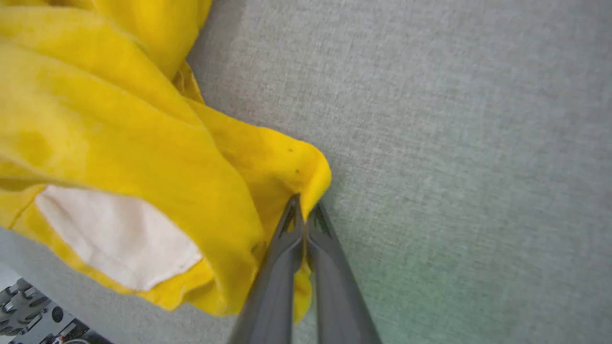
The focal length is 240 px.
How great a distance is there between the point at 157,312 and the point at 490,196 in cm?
15.6

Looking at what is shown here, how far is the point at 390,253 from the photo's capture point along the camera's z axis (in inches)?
3.52

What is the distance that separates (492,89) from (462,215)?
5.1 centimetres

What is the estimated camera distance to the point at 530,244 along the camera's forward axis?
82 mm

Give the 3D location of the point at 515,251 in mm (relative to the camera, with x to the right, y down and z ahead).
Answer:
(76, 23, 83)

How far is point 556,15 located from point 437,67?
55mm

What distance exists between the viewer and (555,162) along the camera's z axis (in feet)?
0.271

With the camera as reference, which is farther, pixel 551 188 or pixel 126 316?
pixel 126 316

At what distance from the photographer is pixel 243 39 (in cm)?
10.9

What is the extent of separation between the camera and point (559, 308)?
7.9 cm

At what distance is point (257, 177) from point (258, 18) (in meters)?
0.076

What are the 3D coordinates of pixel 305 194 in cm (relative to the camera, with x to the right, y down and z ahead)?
(-0.1, 0.2, 9.5)

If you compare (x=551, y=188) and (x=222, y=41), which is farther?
(x=222, y=41)

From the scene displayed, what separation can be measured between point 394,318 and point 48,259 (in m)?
0.187

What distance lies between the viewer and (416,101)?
0.093m

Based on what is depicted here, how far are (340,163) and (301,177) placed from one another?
17 mm

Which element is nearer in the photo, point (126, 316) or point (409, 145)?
point (409, 145)

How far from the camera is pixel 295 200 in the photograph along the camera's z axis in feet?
0.318

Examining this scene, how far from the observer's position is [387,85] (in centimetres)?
9.6

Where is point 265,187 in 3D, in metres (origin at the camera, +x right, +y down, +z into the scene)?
(-0.018, -0.001, 0.102)

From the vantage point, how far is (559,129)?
8.3 cm
